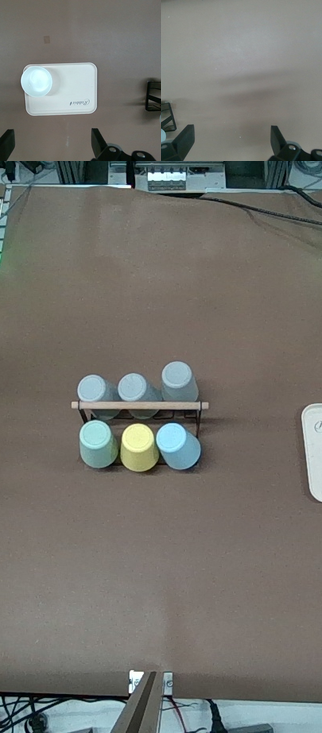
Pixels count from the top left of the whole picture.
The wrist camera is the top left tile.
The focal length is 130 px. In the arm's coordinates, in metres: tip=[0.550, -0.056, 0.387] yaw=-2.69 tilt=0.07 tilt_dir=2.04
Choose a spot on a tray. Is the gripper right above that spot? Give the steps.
Tray: at (77, 86)
Spot straight below the gripper: (59, 81)
Error right in the image ≈ 0.078 m
Error up in the image ≈ -0.023 m
Image right, in the arm's axes = (cos(yaw), sin(yaw)) = (cos(-2.69), sin(-2.69)) = (-0.900, -0.436)
Image up, in the arm's axes = (-sin(yaw), cos(yaw)) = (0.436, -0.900)
Move = error right × image right + error up × image up = 0.078 × (-0.900, -0.436) + (-0.023) × (0.436, -0.900) = (-0.080, -0.013) m
New position = tip + move = (0.550, -0.056) + (-0.080, -0.013) = (0.470, -0.069) m
Distance to move = √((-0.080)² + (-0.013)²) = 0.081 m
Lined up (within 0.02 m)? 0.081 ≥ 0.02, so no
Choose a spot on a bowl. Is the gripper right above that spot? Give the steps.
Bowl: at (35, 81)
Spot straight below the gripper: (59, 81)
Error right in the image ≈ -0.094 m
Error up in the image ≈ 0.007 m
Image right, in the arm's axes = (cos(yaw), sin(yaw)) = (cos(-2.69), sin(-2.69)) = (-0.900, -0.436)
Image up, in the arm's axes = (-sin(yaw), cos(yaw)) = (0.436, -0.900)
Move = error right × image right + error up × image up = -0.094 × (-0.900, -0.436) + 0.007 × (0.436, -0.900) = (0.088, 0.035) m
New position = tip + move = (0.550, -0.056) + (0.088, 0.035) = (0.638, -0.021) m
Distance to move = √(0.088² + 0.035²) = 0.095 m
Lined up (within 0.02 m)? 0.095 ≥ 0.02, so no
